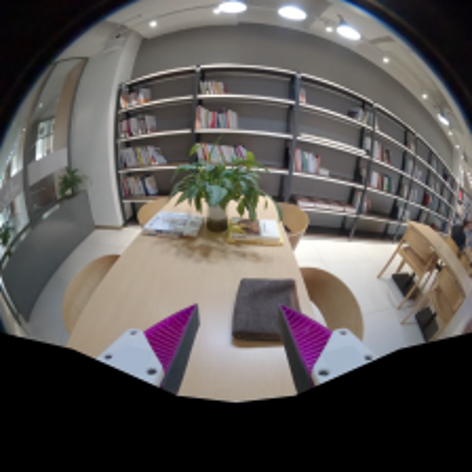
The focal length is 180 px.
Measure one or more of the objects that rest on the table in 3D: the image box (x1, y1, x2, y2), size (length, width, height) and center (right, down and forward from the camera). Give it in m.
- dark brown folded cloth: [232, 278, 297, 341], [0.167, 0.163, 0.054], [0.079, 0.190, 0.438] m

